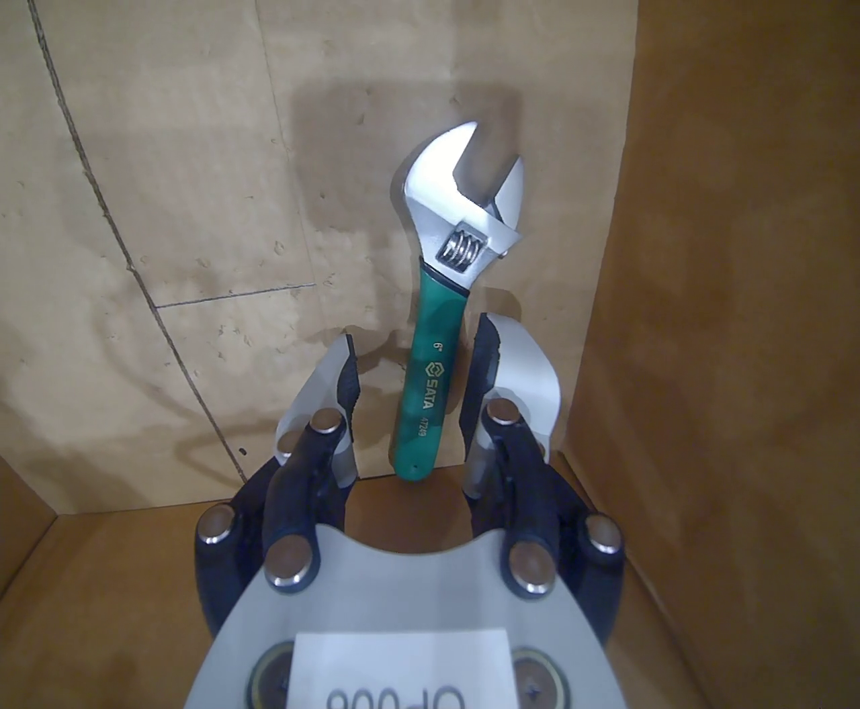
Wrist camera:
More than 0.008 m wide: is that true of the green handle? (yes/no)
Yes
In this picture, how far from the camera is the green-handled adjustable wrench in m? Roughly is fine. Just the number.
0.11
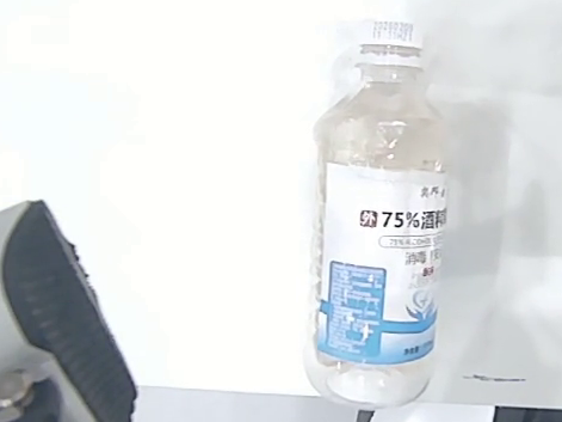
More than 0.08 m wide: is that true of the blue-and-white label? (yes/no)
No
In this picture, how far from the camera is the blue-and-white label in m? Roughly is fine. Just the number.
0.25
